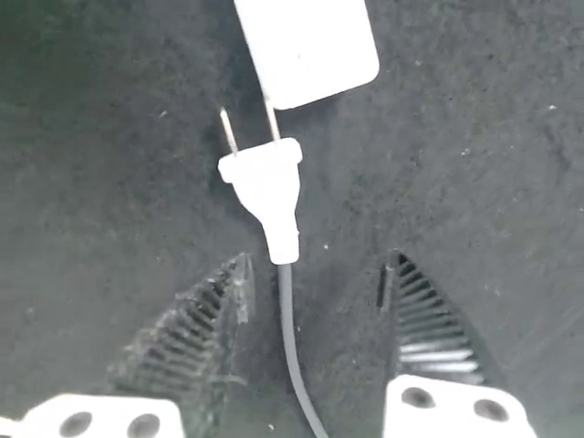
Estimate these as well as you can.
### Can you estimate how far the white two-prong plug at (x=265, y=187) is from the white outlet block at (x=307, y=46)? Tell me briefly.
41 mm or so.

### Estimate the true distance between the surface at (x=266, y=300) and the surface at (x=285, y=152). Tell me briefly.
About 52 mm apart.

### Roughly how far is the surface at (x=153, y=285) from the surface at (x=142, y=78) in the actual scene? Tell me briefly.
~63 mm

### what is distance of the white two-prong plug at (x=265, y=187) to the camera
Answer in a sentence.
The depth is 124 mm.

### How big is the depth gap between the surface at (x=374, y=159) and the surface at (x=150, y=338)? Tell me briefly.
Roughly 48 mm farther from the camera.

